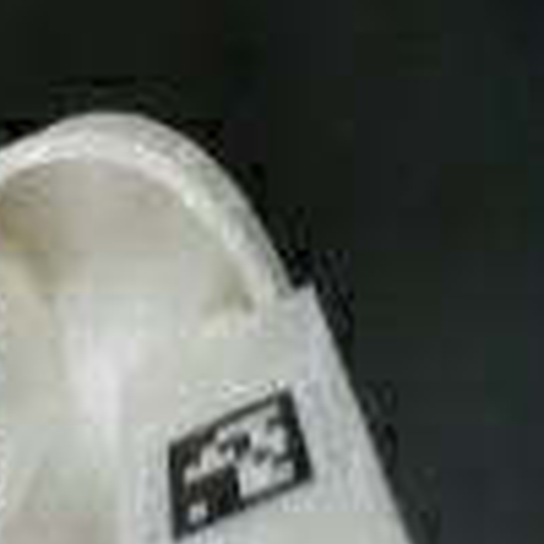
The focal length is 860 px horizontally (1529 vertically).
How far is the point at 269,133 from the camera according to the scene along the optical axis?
0.19 m

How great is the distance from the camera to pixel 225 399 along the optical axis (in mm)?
136

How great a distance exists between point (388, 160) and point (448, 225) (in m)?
0.01

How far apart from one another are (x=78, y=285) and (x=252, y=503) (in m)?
0.08

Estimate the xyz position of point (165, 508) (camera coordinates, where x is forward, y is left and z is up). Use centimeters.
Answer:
(11.9, 1.5, -1.9)

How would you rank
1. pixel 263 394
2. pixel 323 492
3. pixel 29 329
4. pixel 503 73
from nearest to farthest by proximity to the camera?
pixel 323 492 < pixel 263 394 < pixel 29 329 < pixel 503 73

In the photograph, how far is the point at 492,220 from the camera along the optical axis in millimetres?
194

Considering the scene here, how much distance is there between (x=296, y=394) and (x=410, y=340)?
0.234ft

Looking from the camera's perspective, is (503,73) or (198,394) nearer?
(198,394)

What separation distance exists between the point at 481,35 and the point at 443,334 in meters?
0.04

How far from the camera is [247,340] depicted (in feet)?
0.48

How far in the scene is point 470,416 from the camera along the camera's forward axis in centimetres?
19.8

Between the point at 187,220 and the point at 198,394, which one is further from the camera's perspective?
the point at 187,220

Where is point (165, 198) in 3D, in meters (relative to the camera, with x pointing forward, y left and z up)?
(0.183, 0.023, 0.009)

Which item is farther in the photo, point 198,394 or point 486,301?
point 486,301

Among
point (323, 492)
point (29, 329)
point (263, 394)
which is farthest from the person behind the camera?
point (29, 329)

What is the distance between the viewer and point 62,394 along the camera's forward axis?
17.9cm

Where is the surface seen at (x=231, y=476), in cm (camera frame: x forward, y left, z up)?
(12.0, 0.6, -1.6)

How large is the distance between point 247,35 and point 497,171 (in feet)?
0.19

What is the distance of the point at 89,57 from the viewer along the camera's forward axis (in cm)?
19.0

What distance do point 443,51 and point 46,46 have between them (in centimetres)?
8.7

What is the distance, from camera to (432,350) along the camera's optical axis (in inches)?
7.75

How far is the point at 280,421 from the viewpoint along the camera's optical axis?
5.00 inches
